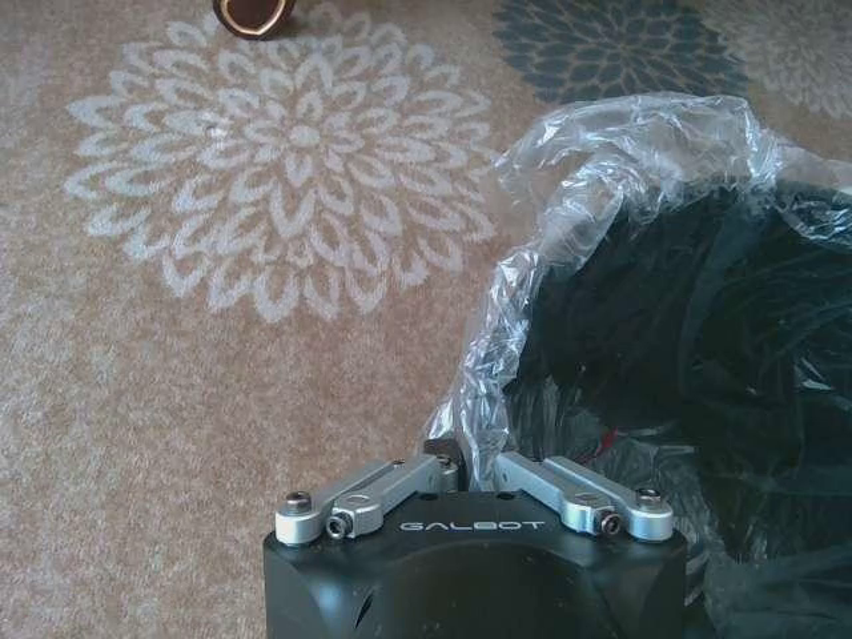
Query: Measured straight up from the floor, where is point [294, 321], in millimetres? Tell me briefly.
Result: Measured up from the floor, point [294, 321] is at 0 millimeters.
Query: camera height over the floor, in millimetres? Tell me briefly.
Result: The camera is 438 millimeters above the floor.
